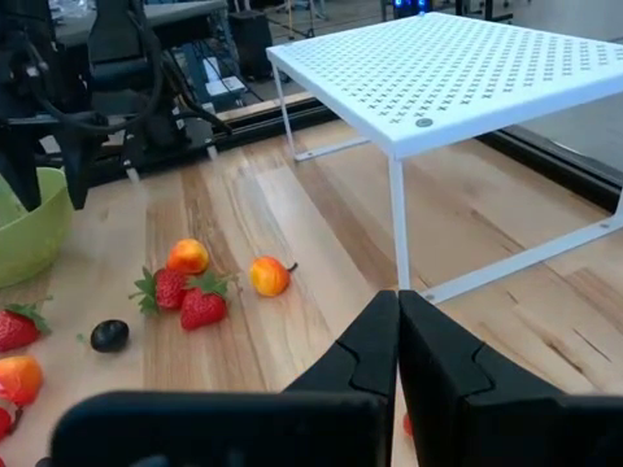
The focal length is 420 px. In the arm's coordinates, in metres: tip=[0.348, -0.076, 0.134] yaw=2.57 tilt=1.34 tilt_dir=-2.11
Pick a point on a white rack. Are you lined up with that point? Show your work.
White rack: pixel (432, 78)
Going straight down, the gripper lands: below the image
Offset right in the image ≈ 0.042 m
Offset up in the image ≈ 0.240 m
Image right, in the arm's axes = (cos(yaw), sin(yaw)) = (cos(2.57), sin(2.57)) = (-0.841, 0.541)
Image up, in the arm's axes = (-sin(yaw), cos(yaw)) = (-0.541, -0.841)
Move = offset right * image right + offset up * image up = 0.042 * (-0.841, 0.541) + 0.240 * (-0.541, -0.841) = (-0.165, -0.179) m
New position = tip + move = (0.348, -0.076) + (-0.165, -0.179) = (0.183, -0.255) m
Distance to move = sqrt((-0.165)^2 + (-0.179)^2) = 0.243 m
Lined up (within 0.02 m)? 0.243 >= 0.02, so no
